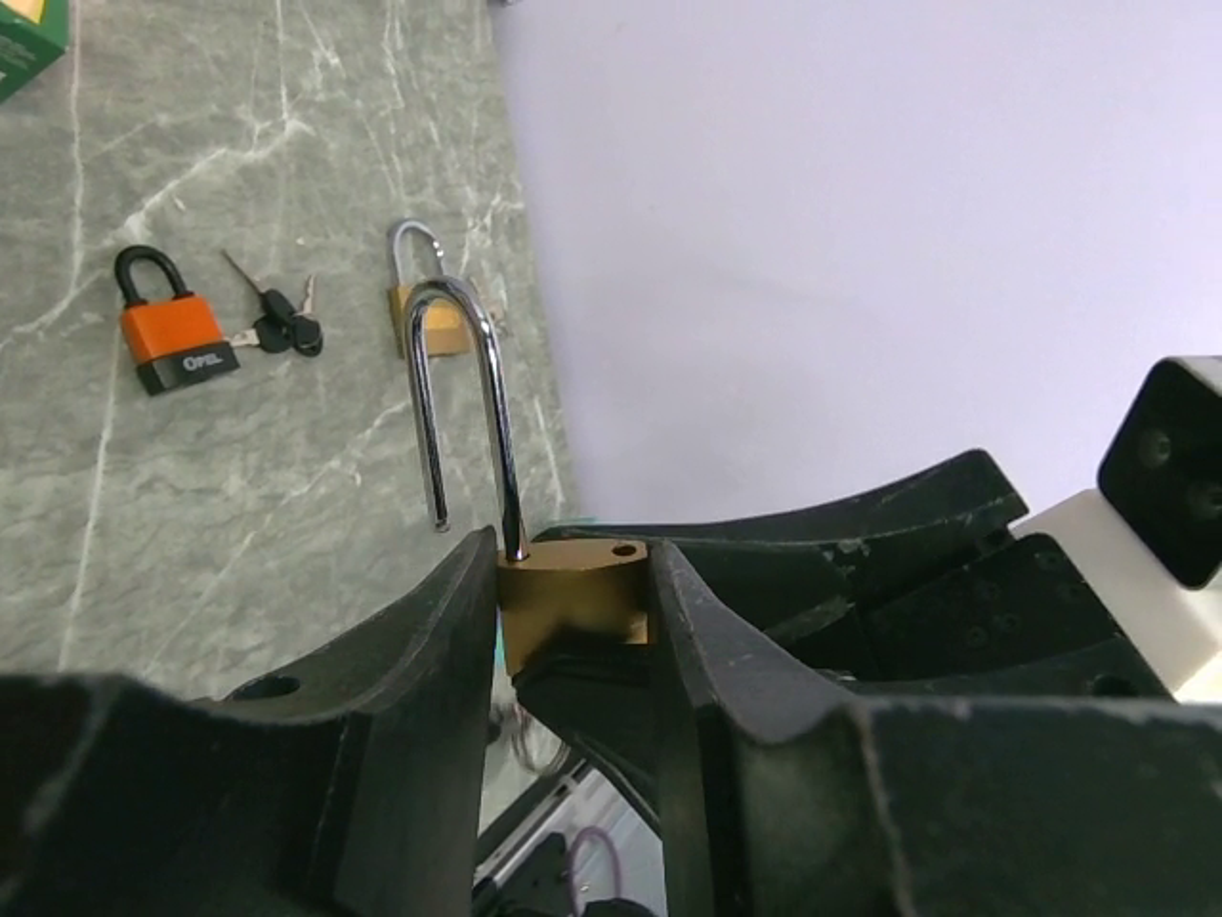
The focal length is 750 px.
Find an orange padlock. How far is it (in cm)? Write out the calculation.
Position in the image: (180, 348)
Edge pixels: (144, 247), (193, 382)
Span in the image = √((193 − 144)² + (382 − 247)²) = 144 px
Actual span ≈ 7.3 cm
Depth = focal length × actual span / span in the image = 750 × 7.3 / 144 = 38.0 cm
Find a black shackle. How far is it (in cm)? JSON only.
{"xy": [138, 253], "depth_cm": 36.9}
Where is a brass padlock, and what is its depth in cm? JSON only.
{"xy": [447, 335], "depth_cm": 55.5}
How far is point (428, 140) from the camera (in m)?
0.583
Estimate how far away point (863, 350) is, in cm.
61.9
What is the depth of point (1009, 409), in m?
0.576
